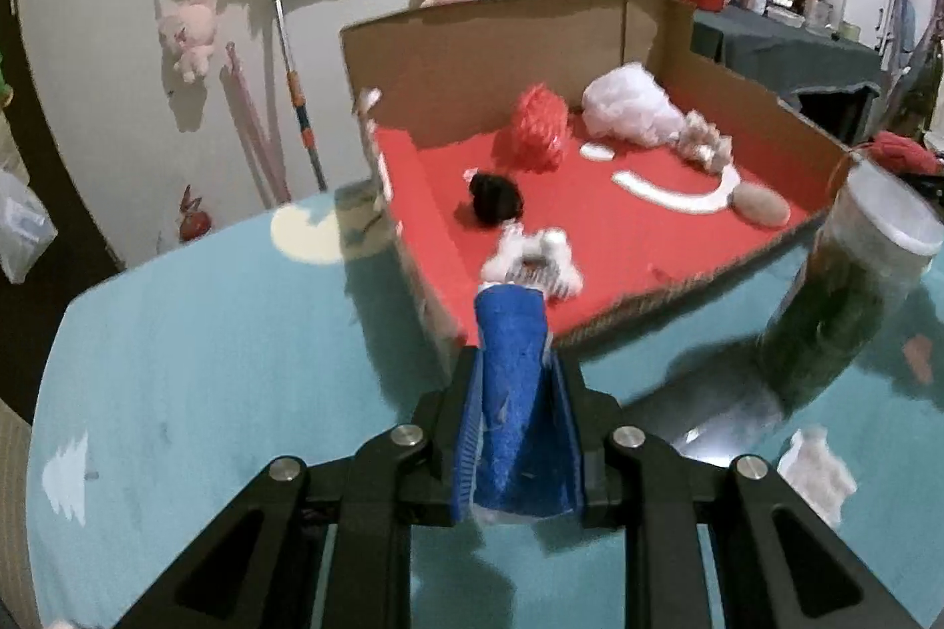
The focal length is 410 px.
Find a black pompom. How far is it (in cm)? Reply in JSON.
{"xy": [496, 196], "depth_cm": 27.4}
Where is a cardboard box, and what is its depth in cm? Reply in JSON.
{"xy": [489, 59], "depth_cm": 34.2}
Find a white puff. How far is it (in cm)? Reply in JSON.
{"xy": [629, 106], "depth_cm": 34.3}
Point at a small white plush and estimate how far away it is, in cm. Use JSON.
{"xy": [536, 260], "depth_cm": 24.9}
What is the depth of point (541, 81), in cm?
37.7
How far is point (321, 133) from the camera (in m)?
1.143
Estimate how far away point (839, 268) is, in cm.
13.4
